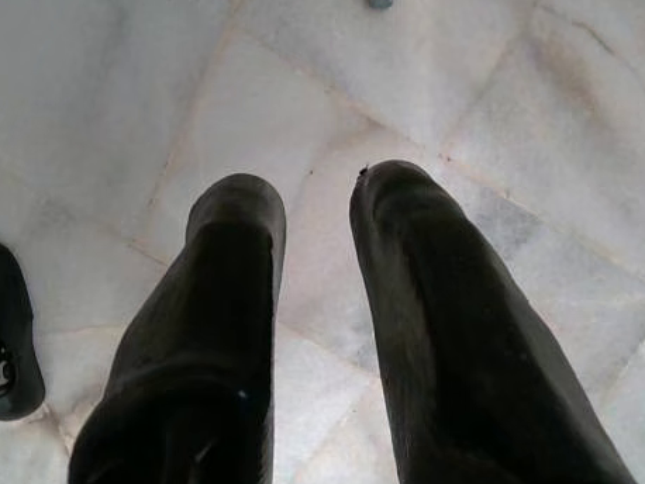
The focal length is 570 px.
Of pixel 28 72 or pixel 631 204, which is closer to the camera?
pixel 28 72

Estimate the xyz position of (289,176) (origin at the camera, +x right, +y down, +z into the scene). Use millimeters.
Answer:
(-38, -72, 641)

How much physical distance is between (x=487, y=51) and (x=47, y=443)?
672mm

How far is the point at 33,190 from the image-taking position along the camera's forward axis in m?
0.615

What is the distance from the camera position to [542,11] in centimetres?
66.5

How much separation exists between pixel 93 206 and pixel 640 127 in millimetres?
629

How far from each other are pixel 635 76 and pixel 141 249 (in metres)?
0.598

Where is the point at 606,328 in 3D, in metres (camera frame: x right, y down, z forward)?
(0.337, 0.104, 0.695)

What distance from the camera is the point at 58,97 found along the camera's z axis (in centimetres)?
61.4

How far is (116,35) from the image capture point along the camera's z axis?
2.030 feet

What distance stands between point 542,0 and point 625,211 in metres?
0.262

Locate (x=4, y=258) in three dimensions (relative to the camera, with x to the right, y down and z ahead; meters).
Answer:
(-0.345, 0.018, 0.607)

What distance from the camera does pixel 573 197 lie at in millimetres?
678

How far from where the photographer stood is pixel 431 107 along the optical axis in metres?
0.654

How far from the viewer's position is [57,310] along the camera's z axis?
627 mm

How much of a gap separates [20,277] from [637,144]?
0.716 meters

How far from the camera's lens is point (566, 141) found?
26.48 inches

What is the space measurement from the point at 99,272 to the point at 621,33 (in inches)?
25.71

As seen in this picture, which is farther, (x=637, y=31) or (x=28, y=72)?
(x=637, y=31)

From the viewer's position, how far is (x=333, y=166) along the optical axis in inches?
25.41
